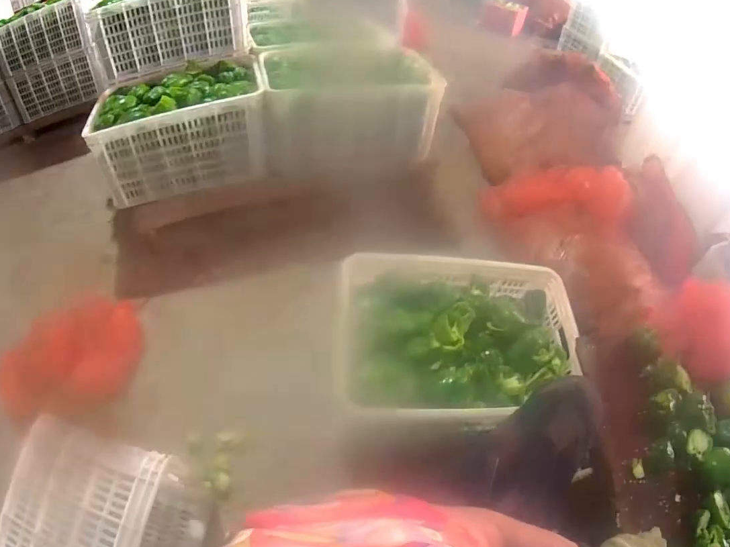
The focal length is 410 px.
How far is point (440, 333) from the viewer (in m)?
0.77

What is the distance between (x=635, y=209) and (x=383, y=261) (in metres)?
0.79

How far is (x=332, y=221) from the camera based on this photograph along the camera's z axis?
3.718ft

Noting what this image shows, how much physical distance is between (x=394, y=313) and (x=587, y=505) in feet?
1.62

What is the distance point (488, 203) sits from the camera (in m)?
1.16

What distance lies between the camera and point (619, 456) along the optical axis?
558 mm

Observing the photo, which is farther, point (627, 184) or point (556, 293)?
point (627, 184)

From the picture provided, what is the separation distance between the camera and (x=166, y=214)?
1099 millimetres

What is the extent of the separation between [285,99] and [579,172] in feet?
2.94

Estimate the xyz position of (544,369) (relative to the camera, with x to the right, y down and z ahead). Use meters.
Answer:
(0.382, 0.188, 0.795)

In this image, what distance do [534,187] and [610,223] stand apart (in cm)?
25.9

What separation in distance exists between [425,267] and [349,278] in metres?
0.15

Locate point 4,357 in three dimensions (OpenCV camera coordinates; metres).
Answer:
(-1.031, 0.200, 0.833)

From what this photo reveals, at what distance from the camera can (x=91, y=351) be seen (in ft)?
3.02

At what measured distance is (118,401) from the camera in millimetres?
878

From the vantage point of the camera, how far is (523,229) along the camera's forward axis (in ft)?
3.41

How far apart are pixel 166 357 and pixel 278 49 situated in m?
1.00

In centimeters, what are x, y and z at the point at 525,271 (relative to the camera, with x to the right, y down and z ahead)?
(37.5, -1.3, 91.9)

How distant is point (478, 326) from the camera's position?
0.79 metres
